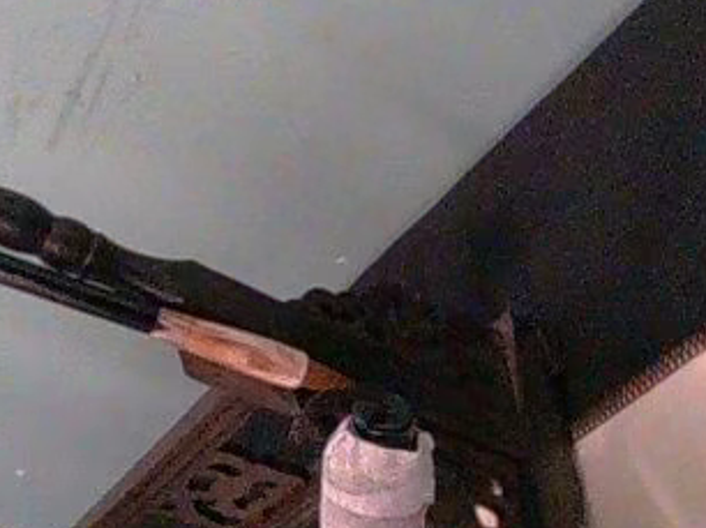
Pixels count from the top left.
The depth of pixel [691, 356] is 25 cm.
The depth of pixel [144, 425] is 56 cm.
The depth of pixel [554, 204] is 34 cm.
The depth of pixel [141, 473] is 28 cm.
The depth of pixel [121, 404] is 54 cm.
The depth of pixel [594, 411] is 28 cm.
